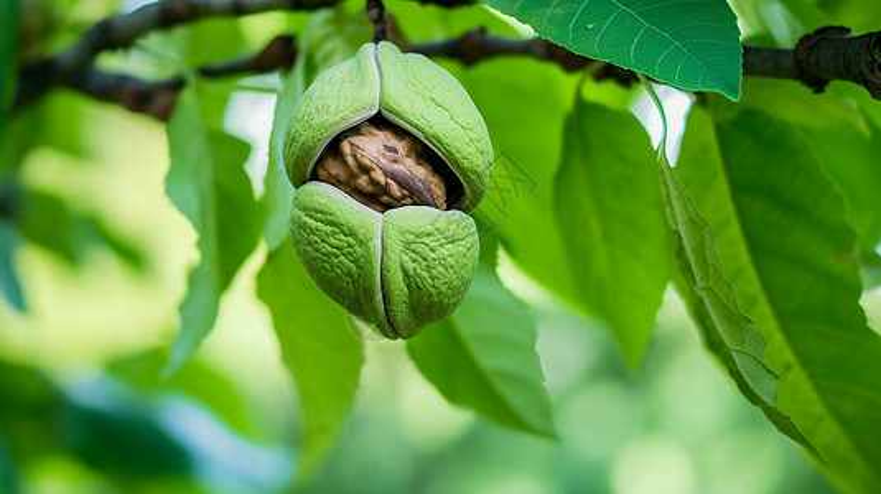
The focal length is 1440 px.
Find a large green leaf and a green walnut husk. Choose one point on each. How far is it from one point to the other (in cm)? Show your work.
Large green leaf: pixel (720, 302), depth ≈ 26.7 cm
Green walnut husk: pixel (387, 239), depth ≈ 25.3 cm
Gap across the image ≈ 6.2 cm
Depth gap = 26.7 - 25.3 = 1.4 cm
Total distance = sqrt(gap across the image^2 + depth gap^2) = sqrt(6.2^2 + 1.4^2) = 6.4 cm
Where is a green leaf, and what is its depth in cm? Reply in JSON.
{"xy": [211, 218], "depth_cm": 32.9}
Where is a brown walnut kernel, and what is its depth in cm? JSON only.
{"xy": [382, 167], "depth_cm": 25.8}
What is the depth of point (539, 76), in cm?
36.1
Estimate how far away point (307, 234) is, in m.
0.257
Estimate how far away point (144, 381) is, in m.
0.470
